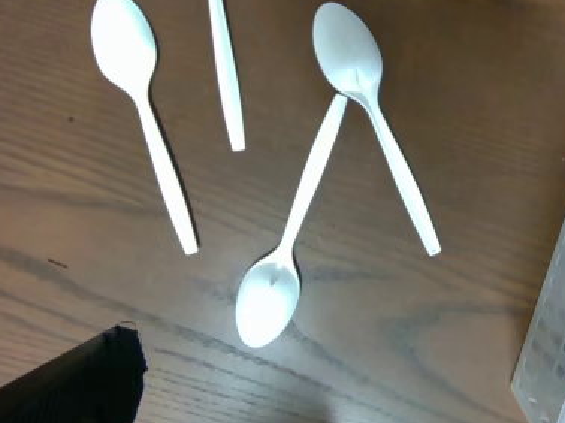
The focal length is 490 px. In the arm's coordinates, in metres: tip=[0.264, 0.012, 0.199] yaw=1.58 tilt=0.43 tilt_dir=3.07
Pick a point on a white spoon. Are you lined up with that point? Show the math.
White spoon: pixel (123, 38)
Where the gripper would land: (335, 227)
Offset right in the picture: about -0.130 m
Offset up in the picture: about 0.115 m
Picture right, in the arm's axes = (cos(yaw), sin(yaw)) = (cos(1.58), sin(1.58)) = (-0.009, 1.000)
Picture up, in the arm's axes = (-sin(yaw), cos(yaw)) = (-1.000, -0.009)
Move = offset right * picture right + offset up * picture up = -0.130 * (-0.009, 1.000) + 0.115 * (-1.000, -0.009) = (-0.114, -0.131) m
Target = tip + move = (0.264, 0.012) + (-0.114, -0.131) = (0.150, -0.119) m
Distance to move = sqrt((-0.114)^2 + (-0.131)^2) = 0.174 m
Lined up (within 0.02 m)? 0.174 >= 0.02, so no
